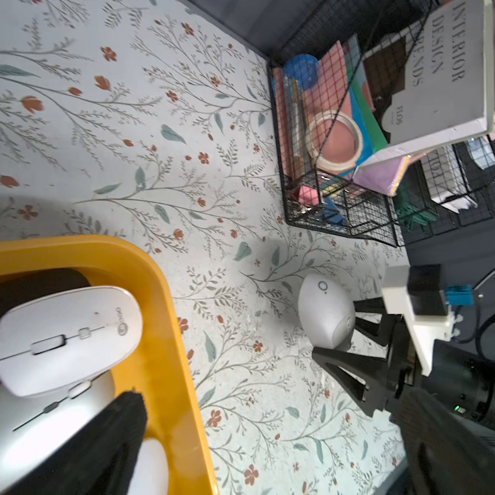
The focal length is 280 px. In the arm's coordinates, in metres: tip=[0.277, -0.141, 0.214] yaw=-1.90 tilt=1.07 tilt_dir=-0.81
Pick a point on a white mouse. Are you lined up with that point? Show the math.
White mouse: pixel (69, 334)
Spot straight below the gripper: (114, 391)
Offset right in the picture ≈ -0.048 m
Offset up in the picture ≈ 0.032 m
Picture right, in the arm's axes = (cos(yaw), sin(yaw)) = (cos(-1.90), sin(-1.90)) = (-0.323, -0.946)
Picture up, in the arm's axes = (-sin(yaw), cos(yaw)) = (0.946, -0.323)
Move = offset right × picture right + offset up × picture up = -0.048 × (-0.323, -0.946) + 0.032 × (0.946, -0.323) = (0.046, 0.035) m
Target = tip + move = (0.277, -0.141) + (0.046, 0.035) = (0.323, -0.106) m
Length of the move = √(0.046² + 0.035²) = 0.058 m
Lined up (within 0.02 m)? 0.058 ≥ 0.02, so no
